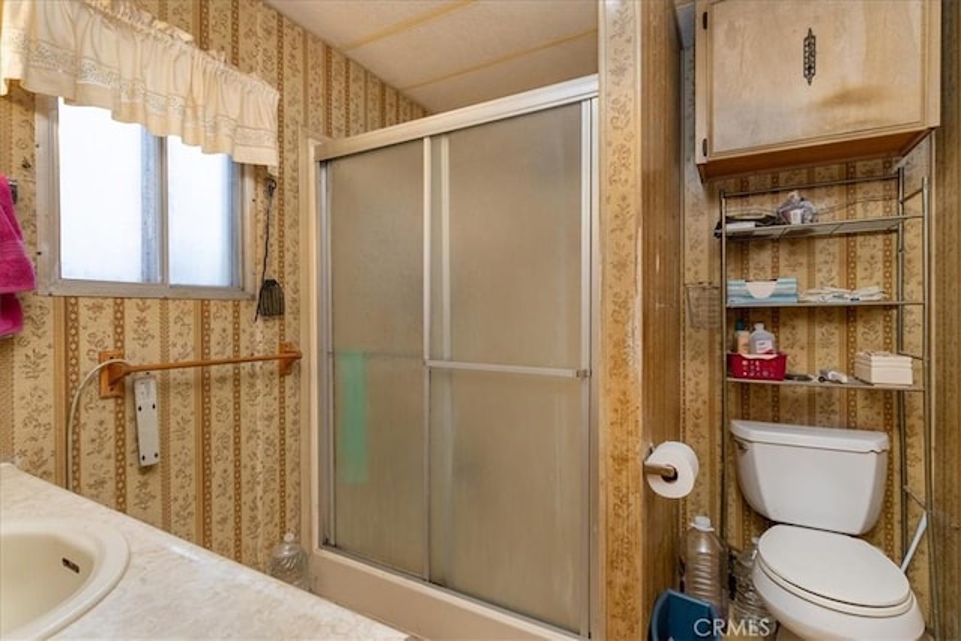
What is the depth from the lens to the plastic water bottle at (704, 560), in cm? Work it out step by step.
Edge pixels: (698, 515), (723, 617)
Physical size parallel to the image plane: about 40.0 cm
Size in pixels = sqrt((723 - 698)^2 + (617 - 515)^2) = 105 px
Focal length: about 450 px
Depth = focal length * physical size / size in pixels = 450 * 40.0 / 105 = 171.4 cm
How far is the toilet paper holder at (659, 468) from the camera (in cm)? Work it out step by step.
Edge pixels: (647, 452), (676, 479)
Physical size parallel to the image plane: about 10.3 cm
Size in pixels = sqrt((676 - 647)^2 + (479 - 452)^2) = 40 px
Depth = focal length * physical size / size in pixels = 450 * 10.3 / 40 = 115.9 cm
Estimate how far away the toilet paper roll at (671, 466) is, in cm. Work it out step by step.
Edge pixels: (671, 440), (671, 499)
Physical size parallel to the image plane: about 15.5 cm
Size in pixels = 499 - 440 = 59 px
Depth = focal length * physical size / size in pixels = 450 * 15.5 / 59 = 118.2 cm
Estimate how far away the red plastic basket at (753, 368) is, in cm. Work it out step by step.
Edge pixels: (726, 366), (786, 366)
Physical size parallel to the image plane: about 23.6 cm
Size in pixels = 786 - 726 = 60 px
Depth = focal length * physical size / size in pixels = 450 * 23.6 / 60 = 177.0 cm
